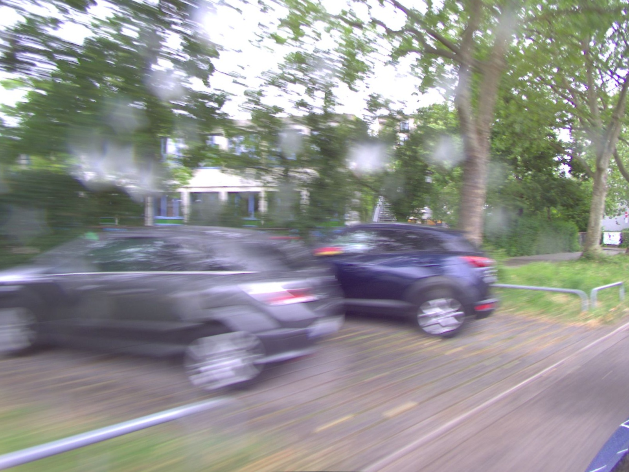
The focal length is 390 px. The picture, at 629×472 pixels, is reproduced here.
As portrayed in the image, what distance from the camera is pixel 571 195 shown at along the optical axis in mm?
21495

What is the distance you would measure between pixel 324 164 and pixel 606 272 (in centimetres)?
1065

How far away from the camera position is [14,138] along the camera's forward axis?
289 inches

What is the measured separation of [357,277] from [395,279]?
21.3 inches

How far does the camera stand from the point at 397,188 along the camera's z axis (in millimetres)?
14092

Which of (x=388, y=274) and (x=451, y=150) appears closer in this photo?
(x=388, y=274)

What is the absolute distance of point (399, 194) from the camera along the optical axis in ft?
47.4

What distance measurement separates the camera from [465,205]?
9972mm

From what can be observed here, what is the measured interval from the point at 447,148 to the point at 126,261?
11887mm

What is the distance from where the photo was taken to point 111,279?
3745mm

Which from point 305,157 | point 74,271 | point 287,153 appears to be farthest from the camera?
point 287,153

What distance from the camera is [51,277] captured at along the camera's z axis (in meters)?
3.97

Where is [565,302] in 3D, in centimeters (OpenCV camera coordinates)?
(517, 131, 796)

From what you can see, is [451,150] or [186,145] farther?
[451,150]

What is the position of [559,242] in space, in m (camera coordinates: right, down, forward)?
(14.88, 0.35, 23.49)

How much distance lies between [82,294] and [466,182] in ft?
29.1

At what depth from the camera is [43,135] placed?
672cm

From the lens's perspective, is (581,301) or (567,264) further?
(567,264)

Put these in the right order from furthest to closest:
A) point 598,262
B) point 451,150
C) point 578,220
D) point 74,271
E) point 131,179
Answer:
point 578,220 > point 598,262 > point 451,150 > point 131,179 > point 74,271

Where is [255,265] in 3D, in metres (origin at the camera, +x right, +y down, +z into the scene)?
(-0.54, 0.26, 3.57)

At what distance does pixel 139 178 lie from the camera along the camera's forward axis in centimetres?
870

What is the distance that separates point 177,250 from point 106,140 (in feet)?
11.1

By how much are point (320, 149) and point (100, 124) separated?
6.53 metres
